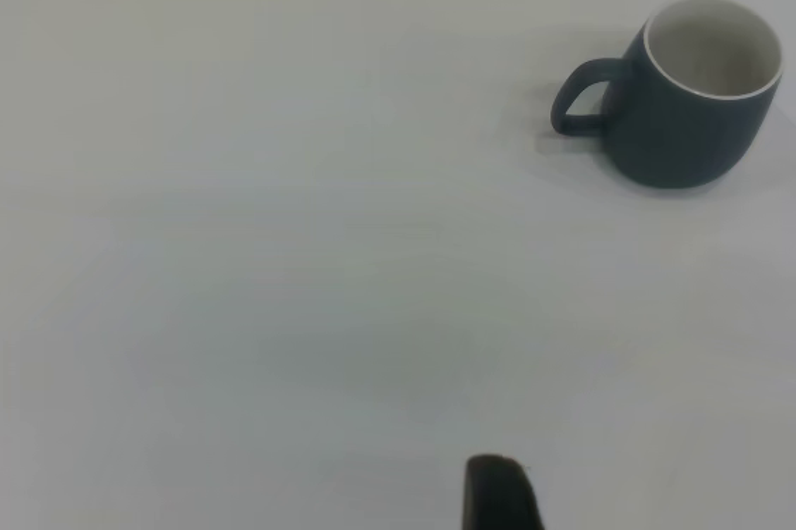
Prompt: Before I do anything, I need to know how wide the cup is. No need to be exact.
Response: 90 mm

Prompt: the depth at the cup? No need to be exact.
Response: 484 mm

